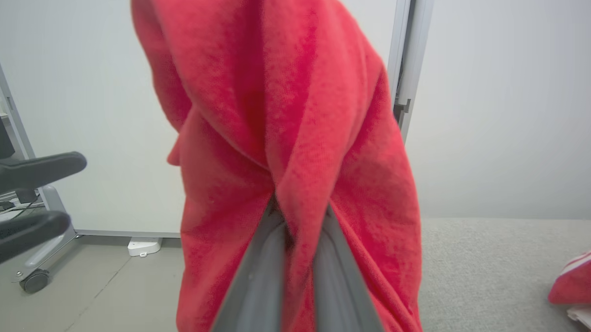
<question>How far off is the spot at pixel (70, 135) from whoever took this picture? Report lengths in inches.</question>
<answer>25.4 inches.</answer>
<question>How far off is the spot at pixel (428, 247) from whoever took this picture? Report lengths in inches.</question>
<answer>13.2 inches.</answer>
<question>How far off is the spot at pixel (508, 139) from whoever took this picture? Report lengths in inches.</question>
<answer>24.0 inches.</answer>
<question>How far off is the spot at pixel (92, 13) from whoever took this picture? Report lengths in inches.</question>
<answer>20.5 inches.</answer>
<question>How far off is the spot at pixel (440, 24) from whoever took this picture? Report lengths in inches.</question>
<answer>20.1 inches.</answer>
